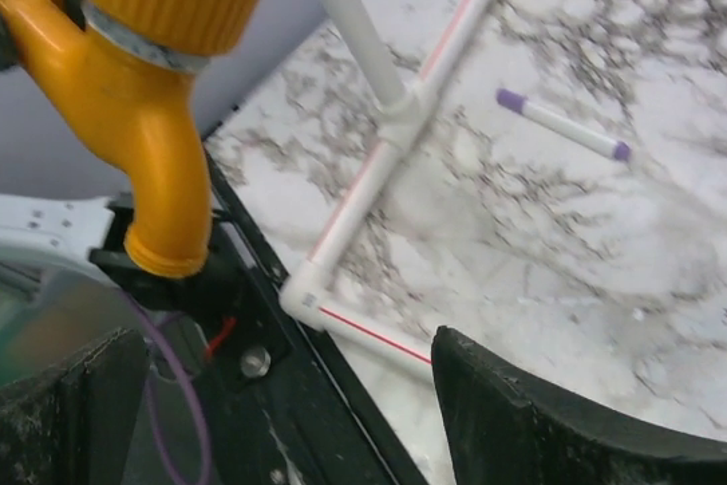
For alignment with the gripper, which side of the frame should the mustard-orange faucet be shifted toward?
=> right
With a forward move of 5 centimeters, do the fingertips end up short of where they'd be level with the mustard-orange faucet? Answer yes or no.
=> no
